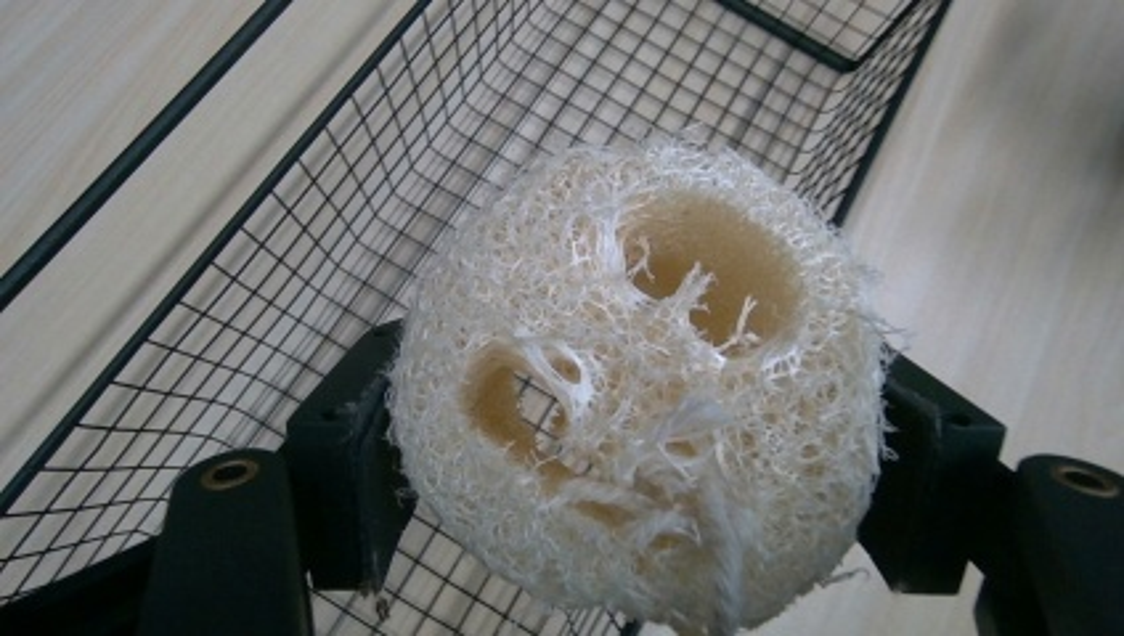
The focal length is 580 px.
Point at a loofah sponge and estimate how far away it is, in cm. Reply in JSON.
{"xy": [637, 374], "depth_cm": 6.5}
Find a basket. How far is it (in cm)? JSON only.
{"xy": [502, 80], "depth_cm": 26.4}
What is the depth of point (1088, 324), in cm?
26.1
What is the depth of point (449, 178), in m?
0.250
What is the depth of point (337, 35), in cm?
26.1
